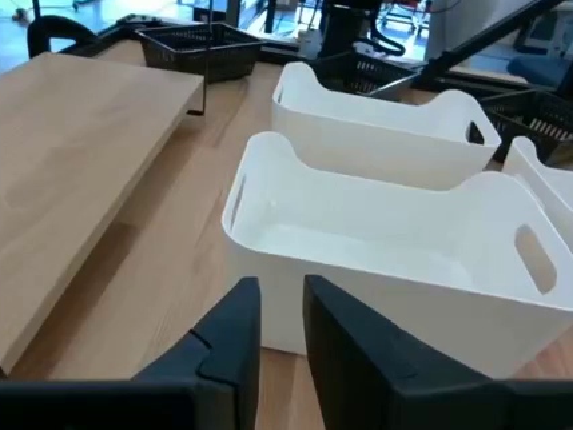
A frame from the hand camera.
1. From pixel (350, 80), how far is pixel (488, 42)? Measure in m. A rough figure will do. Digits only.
0.22
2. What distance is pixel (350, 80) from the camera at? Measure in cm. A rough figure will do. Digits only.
67
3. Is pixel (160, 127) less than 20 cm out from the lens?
no
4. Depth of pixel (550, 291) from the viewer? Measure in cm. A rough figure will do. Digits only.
26
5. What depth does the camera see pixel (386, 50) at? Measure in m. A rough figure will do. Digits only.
0.73
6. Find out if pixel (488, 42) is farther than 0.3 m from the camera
yes
